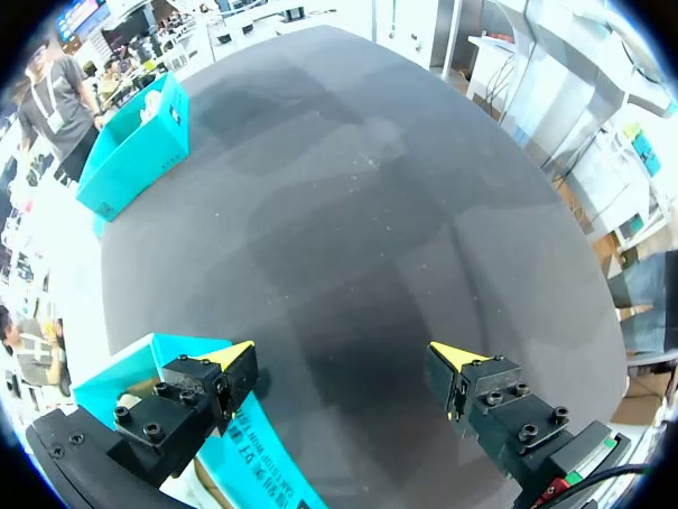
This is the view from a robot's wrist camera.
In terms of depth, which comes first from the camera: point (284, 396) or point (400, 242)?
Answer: point (284, 396)
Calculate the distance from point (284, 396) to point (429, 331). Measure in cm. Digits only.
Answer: 19.9
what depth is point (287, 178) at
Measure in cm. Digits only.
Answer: 36.3
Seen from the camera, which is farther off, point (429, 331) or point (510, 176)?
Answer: point (510, 176)
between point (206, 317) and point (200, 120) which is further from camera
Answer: point (200, 120)
